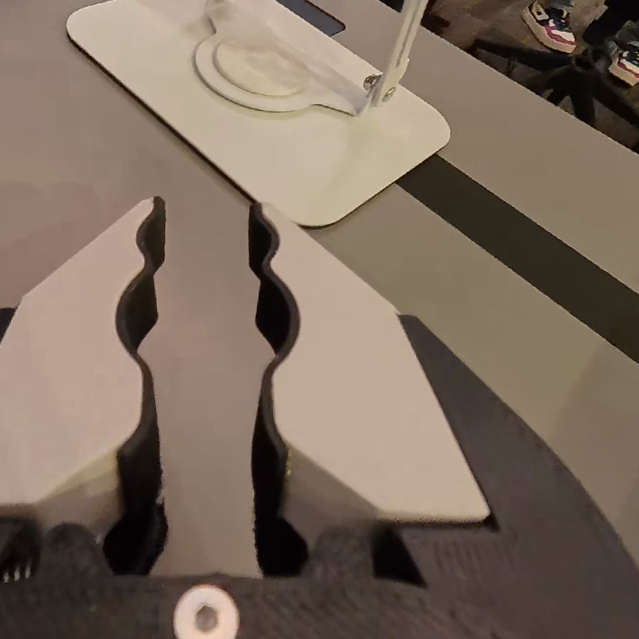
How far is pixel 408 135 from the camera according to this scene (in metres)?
0.34

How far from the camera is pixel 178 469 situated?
0.626 ft

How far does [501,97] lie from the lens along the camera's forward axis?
0.41m

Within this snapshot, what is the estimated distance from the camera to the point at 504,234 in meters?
0.32

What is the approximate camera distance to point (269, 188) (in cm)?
27.5

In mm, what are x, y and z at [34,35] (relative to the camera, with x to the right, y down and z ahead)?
(-179, -180, 281)

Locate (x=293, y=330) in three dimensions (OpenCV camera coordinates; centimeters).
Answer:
(-0.6, 0.1, 9.3)

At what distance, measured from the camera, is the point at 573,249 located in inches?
13.20

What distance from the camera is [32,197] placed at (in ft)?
0.73

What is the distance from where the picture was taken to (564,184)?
369 mm

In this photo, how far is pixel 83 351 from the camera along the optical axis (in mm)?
80
